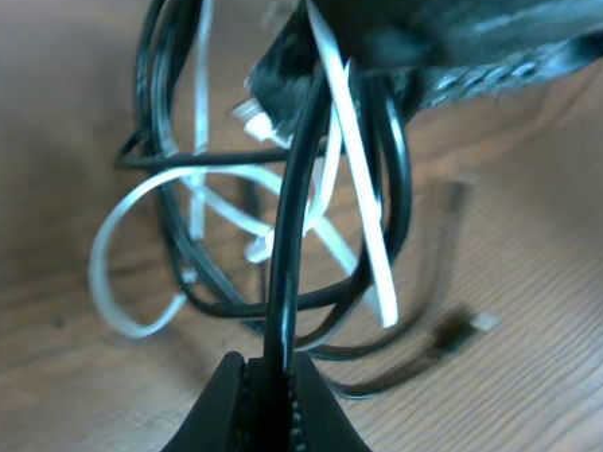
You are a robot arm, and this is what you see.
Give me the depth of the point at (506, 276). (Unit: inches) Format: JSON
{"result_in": 11.6}

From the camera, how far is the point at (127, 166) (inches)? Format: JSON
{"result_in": 8.5}

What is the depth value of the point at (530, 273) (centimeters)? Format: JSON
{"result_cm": 30.3}

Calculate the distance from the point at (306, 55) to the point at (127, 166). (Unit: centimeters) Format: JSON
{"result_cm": 14.9}

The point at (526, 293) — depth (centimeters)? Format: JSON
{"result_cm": 29.6}

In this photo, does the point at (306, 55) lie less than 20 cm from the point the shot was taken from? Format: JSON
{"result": true}

